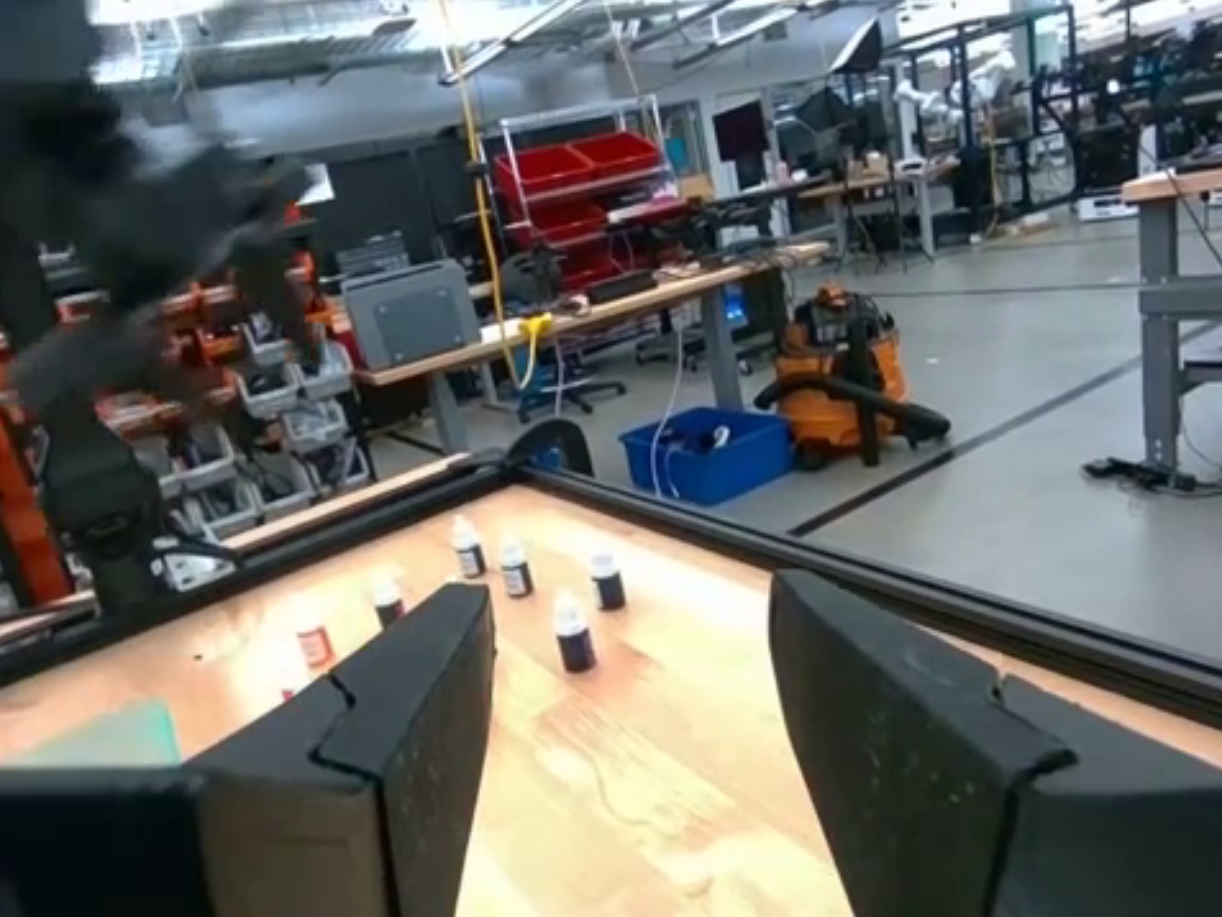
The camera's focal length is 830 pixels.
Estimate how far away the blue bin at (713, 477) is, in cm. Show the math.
True span ≈ 57.4 cm
Edges: (631, 477), (786, 433)
Apparent span = √((786 - 631)² + (477 - 433)²) = 161 px
Depth = focal length × true span / apparent span = 830 × 57.4 / 161 = 295.9 cm
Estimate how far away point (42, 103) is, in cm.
35.2
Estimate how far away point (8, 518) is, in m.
2.572
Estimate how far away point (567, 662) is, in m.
0.475
